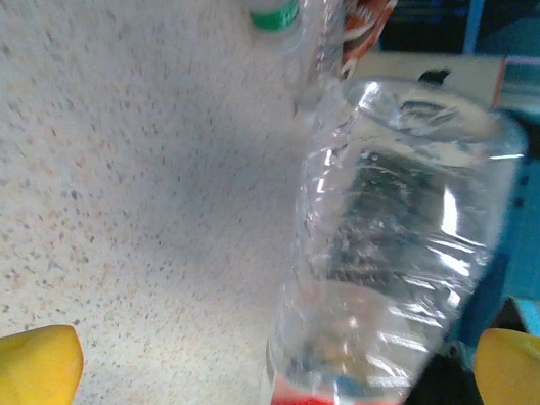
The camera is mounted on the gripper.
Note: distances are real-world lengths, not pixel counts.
Can you measure point column 237, row 365 to point column 72, row 376? Tell me briefly.
Answer:
About 38.6 centimetres, straight-line.
camera to point column 144, row 338 distance pls
Tell me briefly.
Answer:
28.2 centimetres from the camera.
which is deeper point column 321, row 30 or point column 72, row 376
Tell me briefly.
Answer:
My answer is point column 321, row 30.
